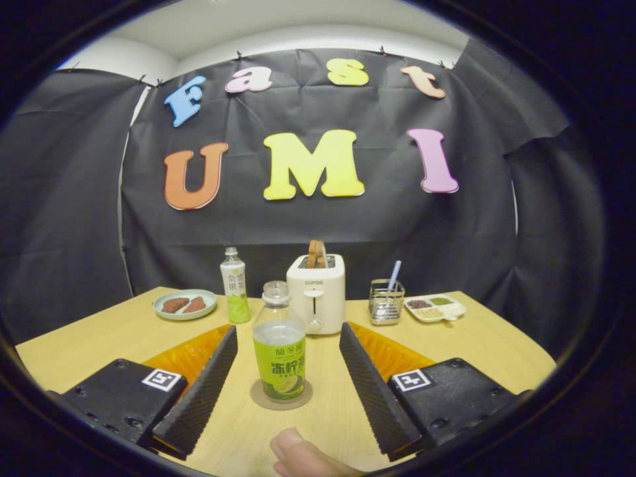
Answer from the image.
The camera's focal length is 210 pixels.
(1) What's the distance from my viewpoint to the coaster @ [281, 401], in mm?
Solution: 205 mm, roughly.
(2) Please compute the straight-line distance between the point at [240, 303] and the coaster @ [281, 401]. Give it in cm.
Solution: 31.3 cm or so.
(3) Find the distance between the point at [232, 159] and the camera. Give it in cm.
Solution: About 68.3 cm.
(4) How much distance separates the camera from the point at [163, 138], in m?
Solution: 0.676 m.
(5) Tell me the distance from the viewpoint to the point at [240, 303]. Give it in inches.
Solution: 18.6 in, roughly.
